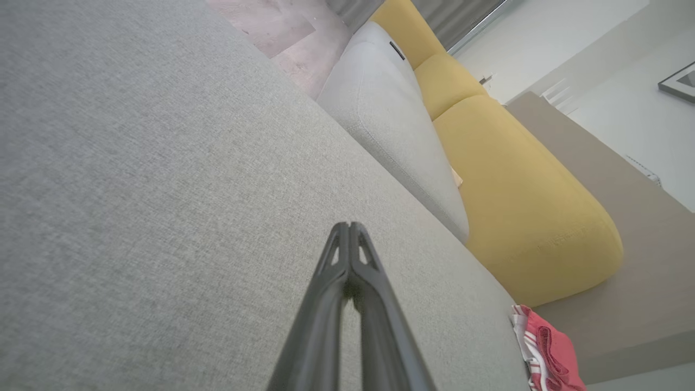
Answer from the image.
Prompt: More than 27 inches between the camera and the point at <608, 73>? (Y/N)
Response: Y

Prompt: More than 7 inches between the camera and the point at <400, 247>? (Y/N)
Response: Y

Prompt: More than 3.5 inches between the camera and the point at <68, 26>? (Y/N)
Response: Y

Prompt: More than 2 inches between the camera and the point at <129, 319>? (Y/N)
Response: Y

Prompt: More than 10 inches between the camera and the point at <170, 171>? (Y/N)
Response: N

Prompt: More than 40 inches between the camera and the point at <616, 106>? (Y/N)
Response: Y

